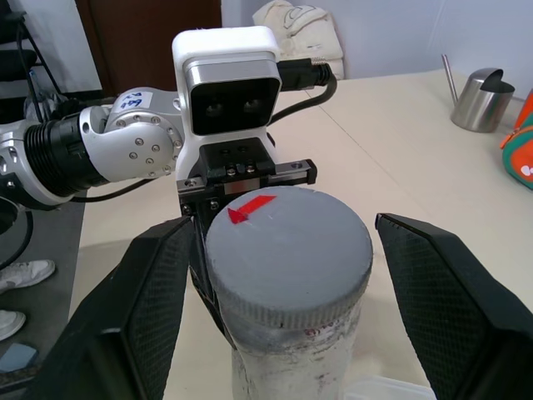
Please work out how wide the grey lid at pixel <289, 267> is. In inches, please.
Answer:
2
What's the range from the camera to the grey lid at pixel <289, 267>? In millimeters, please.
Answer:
86
